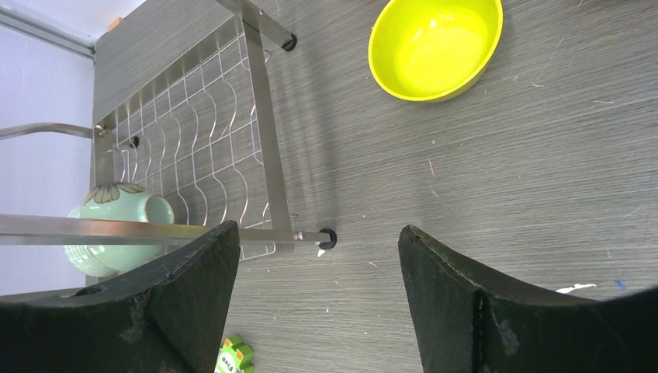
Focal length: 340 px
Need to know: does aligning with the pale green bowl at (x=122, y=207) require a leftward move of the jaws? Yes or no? Yes.
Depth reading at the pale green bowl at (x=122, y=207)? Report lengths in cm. Approx. 40.2 centimeters.
